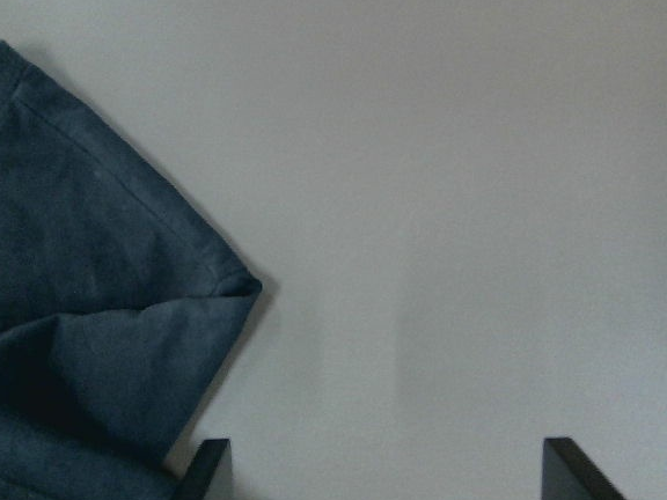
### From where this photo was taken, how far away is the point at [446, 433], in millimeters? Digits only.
216

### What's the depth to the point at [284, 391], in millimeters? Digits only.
226

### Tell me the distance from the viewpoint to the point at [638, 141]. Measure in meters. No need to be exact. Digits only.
0.24

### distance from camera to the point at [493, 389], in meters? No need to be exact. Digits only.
0.22

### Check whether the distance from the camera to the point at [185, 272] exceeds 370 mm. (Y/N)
N

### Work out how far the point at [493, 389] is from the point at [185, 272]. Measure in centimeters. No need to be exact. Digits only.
14

